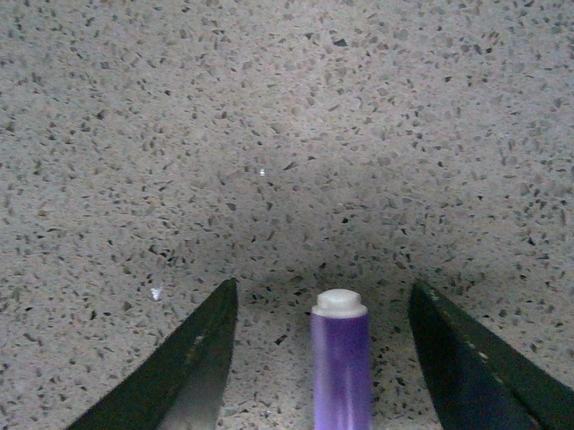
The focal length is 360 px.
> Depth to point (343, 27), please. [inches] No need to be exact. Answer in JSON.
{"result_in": 4}
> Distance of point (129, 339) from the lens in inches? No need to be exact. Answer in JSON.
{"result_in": 4}
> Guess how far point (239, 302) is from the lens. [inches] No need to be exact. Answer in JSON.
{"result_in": 4}
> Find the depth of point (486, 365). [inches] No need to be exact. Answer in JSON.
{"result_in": 3}
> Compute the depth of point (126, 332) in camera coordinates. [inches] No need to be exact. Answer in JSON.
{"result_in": 4}
